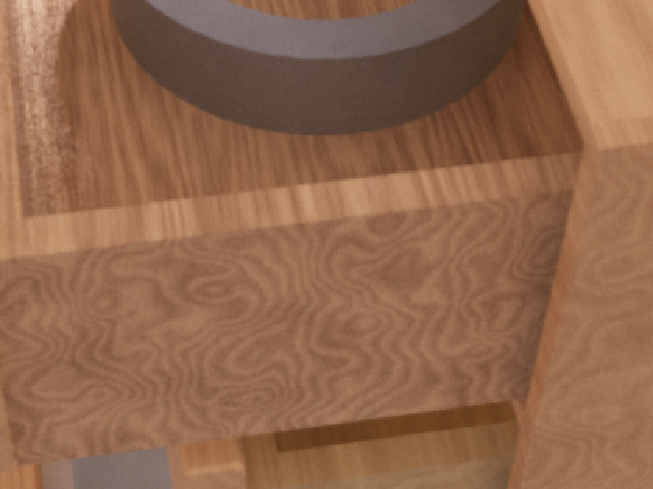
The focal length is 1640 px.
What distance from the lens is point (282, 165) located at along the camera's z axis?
35.6 centimetres

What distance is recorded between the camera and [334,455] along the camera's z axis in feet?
1.111

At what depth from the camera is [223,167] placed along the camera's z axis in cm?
35.5

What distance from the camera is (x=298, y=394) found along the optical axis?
0.308m

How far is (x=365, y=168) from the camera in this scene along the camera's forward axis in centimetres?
35.6

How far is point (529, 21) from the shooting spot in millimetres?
387

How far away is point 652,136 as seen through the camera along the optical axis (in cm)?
25.4
